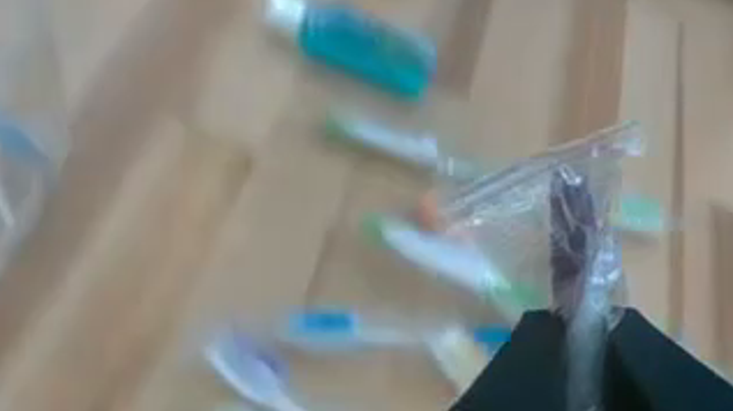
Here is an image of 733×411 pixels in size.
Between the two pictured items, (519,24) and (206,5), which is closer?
(206,5)

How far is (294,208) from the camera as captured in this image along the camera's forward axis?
0.352 meters

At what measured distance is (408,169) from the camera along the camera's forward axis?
377mm

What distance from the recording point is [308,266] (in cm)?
33.5

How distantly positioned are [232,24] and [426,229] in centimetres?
15.6

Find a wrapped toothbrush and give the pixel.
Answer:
(572, 227)

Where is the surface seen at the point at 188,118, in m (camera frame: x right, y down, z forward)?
(-0.081, -0.041, 0.373)

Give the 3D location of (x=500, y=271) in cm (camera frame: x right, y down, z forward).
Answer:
(6.3, 3.1, 34.4)

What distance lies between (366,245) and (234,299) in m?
0.062

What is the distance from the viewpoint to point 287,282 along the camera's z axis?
0.329 metres

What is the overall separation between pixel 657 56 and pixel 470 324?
0.819 feet

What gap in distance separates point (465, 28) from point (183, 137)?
17.9 cm

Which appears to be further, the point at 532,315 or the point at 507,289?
the point at 507,289

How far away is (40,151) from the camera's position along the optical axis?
35.0 centimetres

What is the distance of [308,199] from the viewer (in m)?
0.356

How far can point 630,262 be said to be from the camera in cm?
36.4

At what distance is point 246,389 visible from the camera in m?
0.300

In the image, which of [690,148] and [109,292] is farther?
[690,148]
